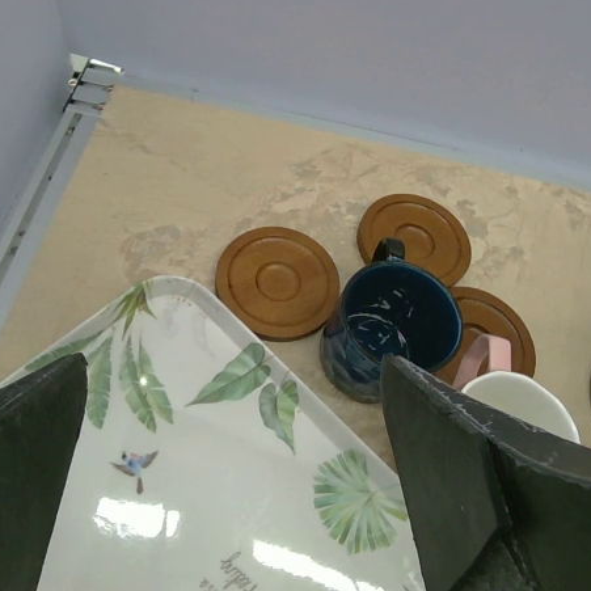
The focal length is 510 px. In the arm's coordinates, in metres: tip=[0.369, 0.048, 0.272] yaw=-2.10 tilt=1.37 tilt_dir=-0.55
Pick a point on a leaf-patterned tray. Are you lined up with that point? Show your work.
Leaf-patterned tray: at (218, 477)
Spot straight below the gripper: (204, 492)
Offset right in the image ≈ 0.009 m
Offset up in the image ≈ 0.011 m
Image right, in the arm's axes = (cos(yaw), sin(yaw)) = (cos(-2.10), sin(-2.10)) = (-0.505, -0.863)
Image up, in the arm's axes = (-sin(yaw), cos(yaw)) = (0.863, -0.505)
Move = offset right · image right + offset up · image up = 0.009 · (-0.505, -0.863) + 0.011 · (0.863, -0.505) = (0.005, -0.013) m
Target = tip + move = (0.369, 0.048) + (0.005, -0.013) = (0.374, 0.035) m
Distance to move = √(0.005² + (-0.013)²) = 0.014 m
Lined up (within 0.02 m)? 0.014 < 0.02, so yes
